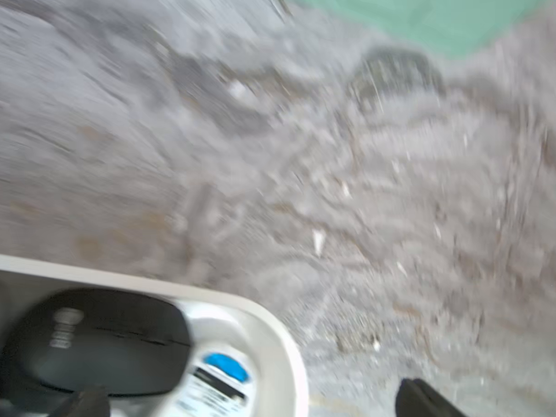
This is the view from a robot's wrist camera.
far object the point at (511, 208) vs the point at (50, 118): The point at (511, 208).
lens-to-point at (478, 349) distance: 0.297 m.
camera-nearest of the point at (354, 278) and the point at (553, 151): The point at (354, 278).
